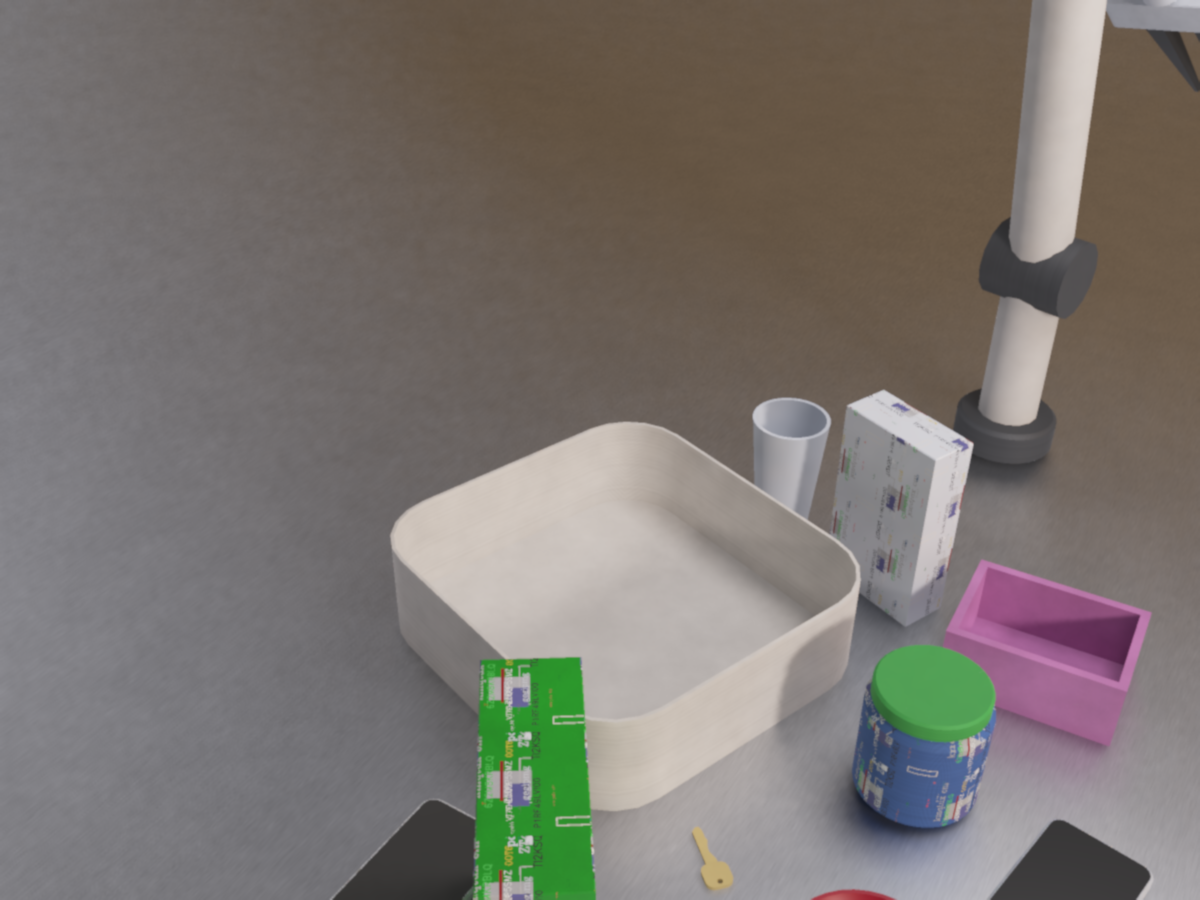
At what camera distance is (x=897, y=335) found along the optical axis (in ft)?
4.977

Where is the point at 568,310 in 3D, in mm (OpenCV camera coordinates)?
(-37, -163, 1559)

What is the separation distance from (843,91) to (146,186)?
3.640ft

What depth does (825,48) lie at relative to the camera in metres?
2.381

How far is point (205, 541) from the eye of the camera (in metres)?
1.194

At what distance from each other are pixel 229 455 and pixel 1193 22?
3.366 feet

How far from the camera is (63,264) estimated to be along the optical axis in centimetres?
164.6

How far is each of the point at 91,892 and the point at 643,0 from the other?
214.2cm

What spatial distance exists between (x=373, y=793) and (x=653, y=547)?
35.1cm

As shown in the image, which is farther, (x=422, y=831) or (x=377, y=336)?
(x=377, y=336)

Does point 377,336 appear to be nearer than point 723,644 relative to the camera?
No

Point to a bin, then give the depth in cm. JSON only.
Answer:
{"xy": [632, 598], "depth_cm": 113.0}

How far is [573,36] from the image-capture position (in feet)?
7.959

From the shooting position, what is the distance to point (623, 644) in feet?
3.551

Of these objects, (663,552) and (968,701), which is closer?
(968,701)

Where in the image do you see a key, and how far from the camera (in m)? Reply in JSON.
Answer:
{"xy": [711, 865], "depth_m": 0.902}

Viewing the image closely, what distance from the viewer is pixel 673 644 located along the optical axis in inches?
42.63

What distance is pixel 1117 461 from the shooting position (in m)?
1.311

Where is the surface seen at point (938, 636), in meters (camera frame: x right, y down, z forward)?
(0.279, 0.154, 1.098)
